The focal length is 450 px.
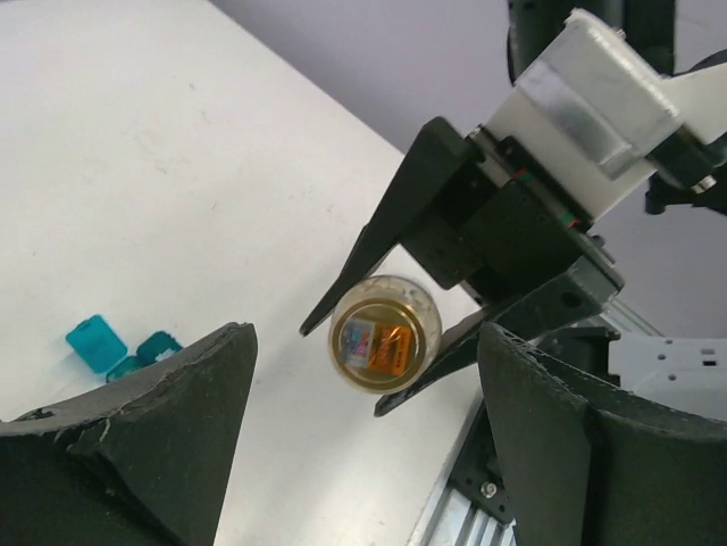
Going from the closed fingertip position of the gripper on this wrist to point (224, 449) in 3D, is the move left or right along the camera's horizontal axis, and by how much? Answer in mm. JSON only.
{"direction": "left", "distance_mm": 38}

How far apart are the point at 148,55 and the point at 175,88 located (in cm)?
6.3

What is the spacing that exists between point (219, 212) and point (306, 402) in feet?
0.72

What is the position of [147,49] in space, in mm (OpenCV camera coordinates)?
(-277, -291, 562)

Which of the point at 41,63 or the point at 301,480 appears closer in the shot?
the point at 301,480

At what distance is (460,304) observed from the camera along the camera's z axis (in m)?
0.54

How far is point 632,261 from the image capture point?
630 millimetres

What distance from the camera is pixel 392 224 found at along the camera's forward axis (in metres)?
0.20

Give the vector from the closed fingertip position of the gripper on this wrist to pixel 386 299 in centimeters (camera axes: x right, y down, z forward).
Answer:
(0.9, -1.0, 2.2)

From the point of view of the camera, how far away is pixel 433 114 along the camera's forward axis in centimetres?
64.5

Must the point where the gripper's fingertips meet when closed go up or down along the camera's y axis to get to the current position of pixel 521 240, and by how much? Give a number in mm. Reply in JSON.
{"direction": "up", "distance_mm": 34}

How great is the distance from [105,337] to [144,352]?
0.100 ft

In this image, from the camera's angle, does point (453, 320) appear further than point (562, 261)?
Yes

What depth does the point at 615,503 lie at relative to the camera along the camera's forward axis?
64 millimetres

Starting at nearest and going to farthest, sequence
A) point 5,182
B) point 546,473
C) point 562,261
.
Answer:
point 546,473 → point 562,261 → point 5,182

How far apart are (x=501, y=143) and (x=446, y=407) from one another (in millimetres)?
332

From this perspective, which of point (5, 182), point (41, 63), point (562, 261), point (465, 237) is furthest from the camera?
point (41, 63)

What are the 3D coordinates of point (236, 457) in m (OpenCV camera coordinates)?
(-0.102, 0.144, 0.355)

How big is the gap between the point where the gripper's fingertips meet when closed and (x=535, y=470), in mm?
70

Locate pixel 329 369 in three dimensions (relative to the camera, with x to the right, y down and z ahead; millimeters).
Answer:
(-33, 88, 428)

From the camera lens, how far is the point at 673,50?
18.7cm

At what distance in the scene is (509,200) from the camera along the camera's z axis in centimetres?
18.2

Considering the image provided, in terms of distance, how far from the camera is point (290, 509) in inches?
13.80

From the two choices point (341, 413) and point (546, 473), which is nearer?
point (546, 473)

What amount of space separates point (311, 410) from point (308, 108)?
0.42m

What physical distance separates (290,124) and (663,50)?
1.554 ft

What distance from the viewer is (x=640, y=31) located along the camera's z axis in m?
0.19
